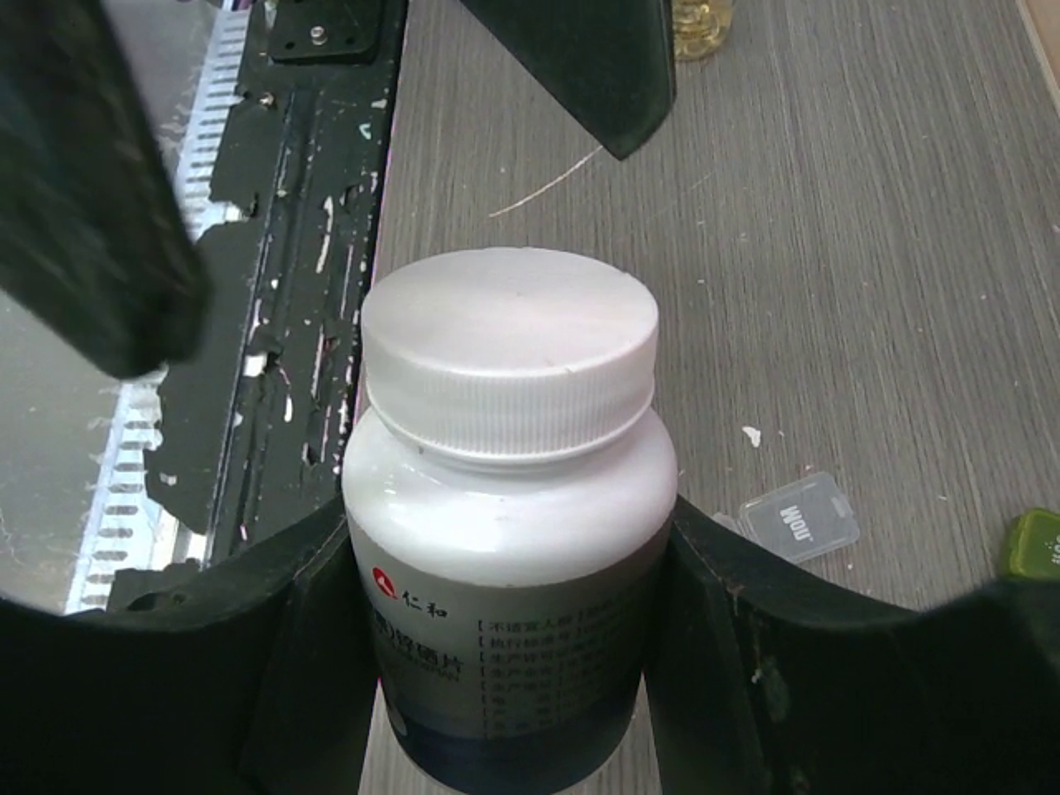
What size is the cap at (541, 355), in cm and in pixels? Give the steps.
Actual size ≈ 3.7 cm
Endpoints: (365, 355), (655, 355)
Size in pixels = 655 - 365 = 290 px
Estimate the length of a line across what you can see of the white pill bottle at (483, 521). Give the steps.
Actual size ≈ 4.6 cm
Endpoints: (350, 521), (668, 521)
Size in pixels = 668 - 350 = 318 px
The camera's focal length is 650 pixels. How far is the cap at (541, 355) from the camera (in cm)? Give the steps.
Distance from the camera = focal length · actual size / size in pixels = 650 · 3.7 / 290 = 8.3 cm
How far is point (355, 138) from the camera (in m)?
0.385
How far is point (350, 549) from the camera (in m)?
0.104
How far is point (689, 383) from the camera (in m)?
0.308
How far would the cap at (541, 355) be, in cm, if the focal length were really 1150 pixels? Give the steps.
Distance from the camera = focal length · actual size / size in pixels = 1150 · 3.7 / 290 = 14.7 cm
